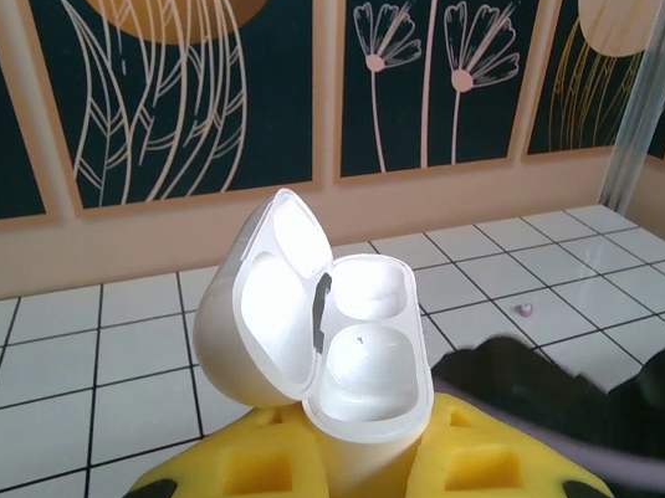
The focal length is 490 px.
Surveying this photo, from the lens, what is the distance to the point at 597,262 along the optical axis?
761 mm

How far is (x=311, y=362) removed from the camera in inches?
3.25

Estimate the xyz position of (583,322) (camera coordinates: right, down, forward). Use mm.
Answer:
(331, 97, 633)

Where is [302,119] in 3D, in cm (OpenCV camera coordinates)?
(-4.1, -17.7, 67.7)

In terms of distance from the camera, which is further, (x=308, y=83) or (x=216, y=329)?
(x=308, y=83)

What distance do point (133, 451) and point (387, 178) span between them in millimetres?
509

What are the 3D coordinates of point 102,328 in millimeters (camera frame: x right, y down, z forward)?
(-281, 97, 609)

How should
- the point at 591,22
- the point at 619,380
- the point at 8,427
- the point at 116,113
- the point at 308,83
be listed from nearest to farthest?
the point at 8,427, the point at 619,380, the point at 116,113, the point at 308,83, the point at 591,22

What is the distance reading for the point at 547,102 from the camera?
2.649 feet

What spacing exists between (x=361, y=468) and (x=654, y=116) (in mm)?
1007

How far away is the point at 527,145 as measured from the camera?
839mm

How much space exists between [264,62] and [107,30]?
17.9cm

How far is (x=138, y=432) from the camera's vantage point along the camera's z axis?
1.575 ft

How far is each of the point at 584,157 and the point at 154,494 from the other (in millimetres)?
993

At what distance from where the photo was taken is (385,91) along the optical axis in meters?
0.70

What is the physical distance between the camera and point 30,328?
0.61m

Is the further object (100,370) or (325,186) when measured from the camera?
(325,186)

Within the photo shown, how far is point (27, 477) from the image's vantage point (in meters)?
0.44

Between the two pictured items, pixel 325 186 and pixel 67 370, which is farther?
pixel 325 186

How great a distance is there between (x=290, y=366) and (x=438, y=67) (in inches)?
27.92

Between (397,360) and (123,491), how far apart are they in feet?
1.43

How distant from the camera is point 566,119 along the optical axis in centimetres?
84.0

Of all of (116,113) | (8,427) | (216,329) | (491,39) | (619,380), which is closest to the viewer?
(216,329)
